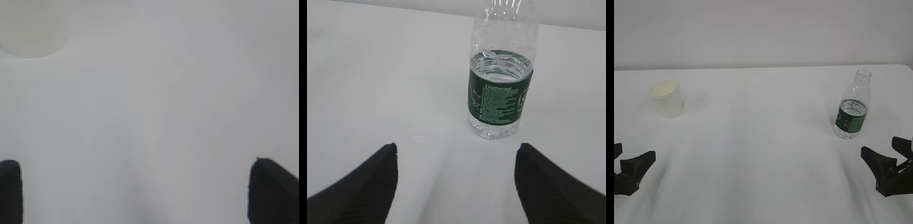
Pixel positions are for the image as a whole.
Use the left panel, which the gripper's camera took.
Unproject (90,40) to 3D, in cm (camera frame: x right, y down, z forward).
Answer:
(-4.5, -5.4, 29.8)

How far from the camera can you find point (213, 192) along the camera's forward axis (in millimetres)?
218

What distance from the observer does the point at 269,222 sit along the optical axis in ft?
0.32

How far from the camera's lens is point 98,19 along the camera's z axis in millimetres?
317

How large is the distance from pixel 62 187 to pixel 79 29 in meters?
0.14

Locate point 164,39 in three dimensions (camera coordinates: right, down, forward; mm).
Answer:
(12, -56, 303)

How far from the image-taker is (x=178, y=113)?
255mm

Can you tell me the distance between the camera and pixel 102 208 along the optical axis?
0.21m

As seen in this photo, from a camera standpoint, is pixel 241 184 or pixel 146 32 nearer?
pixel 241 184

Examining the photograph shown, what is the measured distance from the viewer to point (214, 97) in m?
0.27

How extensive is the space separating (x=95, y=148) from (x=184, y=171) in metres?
0.05

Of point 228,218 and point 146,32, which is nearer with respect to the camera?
point 228,218

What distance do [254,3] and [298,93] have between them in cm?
10.4

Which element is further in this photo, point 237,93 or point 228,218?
point 237,93

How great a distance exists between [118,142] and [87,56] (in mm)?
81

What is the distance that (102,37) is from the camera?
0.990 feet

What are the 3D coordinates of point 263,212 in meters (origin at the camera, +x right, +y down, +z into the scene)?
(0.027, 0.024, 0.100)

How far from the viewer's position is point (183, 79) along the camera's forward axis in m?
0.28

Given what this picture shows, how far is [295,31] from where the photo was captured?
317 mm

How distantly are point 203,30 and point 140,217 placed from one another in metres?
0.17

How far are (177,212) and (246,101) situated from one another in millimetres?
93
